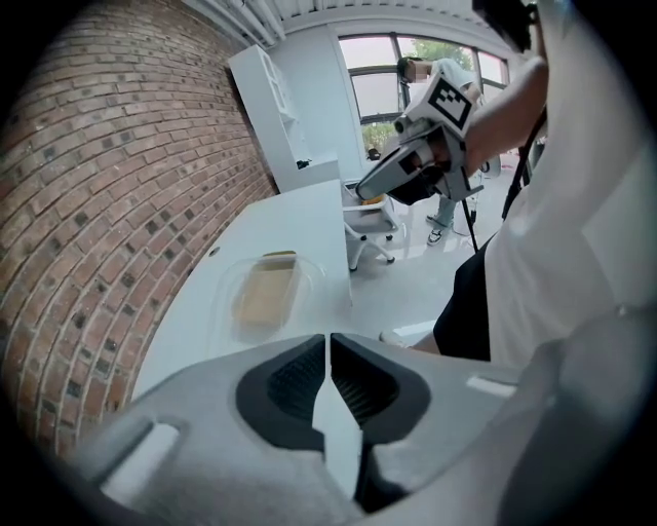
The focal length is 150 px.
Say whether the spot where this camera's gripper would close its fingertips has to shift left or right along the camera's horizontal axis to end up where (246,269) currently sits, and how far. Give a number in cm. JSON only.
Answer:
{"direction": "left", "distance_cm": 24.3}

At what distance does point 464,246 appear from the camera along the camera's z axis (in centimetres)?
114.2

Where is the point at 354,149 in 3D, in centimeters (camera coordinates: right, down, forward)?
(38.4, -168.8, 203.9)

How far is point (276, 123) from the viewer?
929 mm

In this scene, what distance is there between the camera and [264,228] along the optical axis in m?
0.572

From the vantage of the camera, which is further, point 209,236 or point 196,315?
point 209,236

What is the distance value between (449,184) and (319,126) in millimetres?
2464

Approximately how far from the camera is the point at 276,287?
0.327m

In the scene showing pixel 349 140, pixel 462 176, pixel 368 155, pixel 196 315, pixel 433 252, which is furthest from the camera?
pixel 368 155

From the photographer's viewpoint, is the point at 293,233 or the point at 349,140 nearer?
the point at 293,233

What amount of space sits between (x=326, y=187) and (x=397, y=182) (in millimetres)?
638

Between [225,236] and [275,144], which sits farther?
[275,144]

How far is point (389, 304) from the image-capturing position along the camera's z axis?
3.209 feet

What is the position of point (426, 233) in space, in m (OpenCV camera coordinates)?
(0.947, -0.267, 1.360)

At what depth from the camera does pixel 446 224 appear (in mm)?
1337

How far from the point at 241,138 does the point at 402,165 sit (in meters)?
1.315

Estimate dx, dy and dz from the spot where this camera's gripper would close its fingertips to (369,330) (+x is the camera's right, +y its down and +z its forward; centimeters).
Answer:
(23.6, 37.2, 78.3)

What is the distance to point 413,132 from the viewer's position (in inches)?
5.95

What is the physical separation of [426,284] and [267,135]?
1.666 m

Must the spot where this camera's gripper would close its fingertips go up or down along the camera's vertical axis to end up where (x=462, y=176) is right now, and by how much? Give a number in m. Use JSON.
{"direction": "up", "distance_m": 0.167}

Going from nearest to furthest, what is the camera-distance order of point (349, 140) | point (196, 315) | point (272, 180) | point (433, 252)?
point (196, 315) → point (433, 252) → point (272, 180) → point (349, 140)

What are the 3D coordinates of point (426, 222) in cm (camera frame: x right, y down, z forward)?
(103.3, -41.1, 147.2)

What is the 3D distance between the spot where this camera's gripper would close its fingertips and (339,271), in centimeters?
22.0

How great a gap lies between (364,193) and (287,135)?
1.764 metres

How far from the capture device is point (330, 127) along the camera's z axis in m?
1.821

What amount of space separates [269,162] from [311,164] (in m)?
0.362

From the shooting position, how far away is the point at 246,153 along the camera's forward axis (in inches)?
37.60
